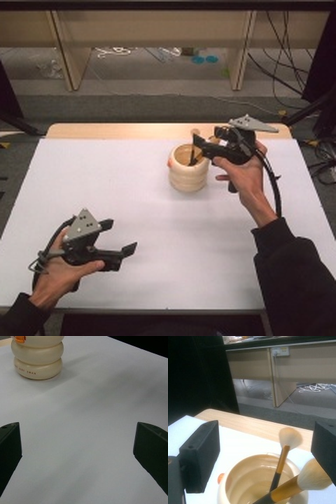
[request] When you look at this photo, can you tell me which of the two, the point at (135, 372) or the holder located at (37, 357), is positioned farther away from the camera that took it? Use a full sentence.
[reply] From the camera's viewpoint, the farther of the point at (135, 372) and the holder located at (37, 357) is the point at (135, 372).
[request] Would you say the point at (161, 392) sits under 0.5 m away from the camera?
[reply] yes
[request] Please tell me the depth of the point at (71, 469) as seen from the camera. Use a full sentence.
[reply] Along the camera's viewing axis, the point at (71, 469) is 0.189 m out.
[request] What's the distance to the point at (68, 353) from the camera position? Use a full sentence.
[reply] Seen from the camera, the point at (68, 353) lies at a depth of 0.420 m.
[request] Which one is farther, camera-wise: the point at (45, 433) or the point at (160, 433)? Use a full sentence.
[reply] Of the point at (45, 433) and the point at (160, 433), the more distant from the viewpoint is the point at (45, 433).
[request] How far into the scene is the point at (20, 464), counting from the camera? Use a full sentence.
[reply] Relative to the camera, the point at (20, 464) sits at a depth of 0.179 m.
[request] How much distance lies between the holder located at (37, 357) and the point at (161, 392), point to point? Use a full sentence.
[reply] The distance separating the holder located at (37, 357) and the point at (161, 392) is roughly 0.268 m.
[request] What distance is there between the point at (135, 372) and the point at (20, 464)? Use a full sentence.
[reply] The actual distance between the point at (135, 372) and the point at (20, 464) is close to 0.347 m.
